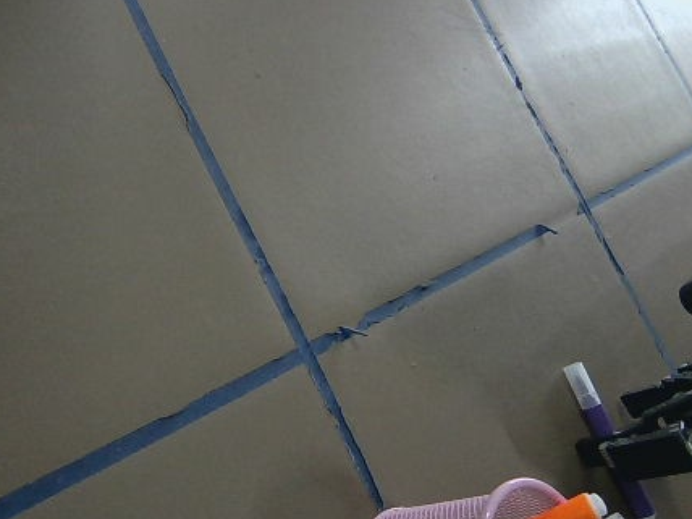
**Check: pixel (493, 506) nearer than 200 mm to camera?**
No

**Tell which is farther away: pixel (655, 71) or pixel (207, 283).**
Pixel (655, 71), I'd say.

**camera to pixel (0, 8) distance pls**
409 mm from the camera.

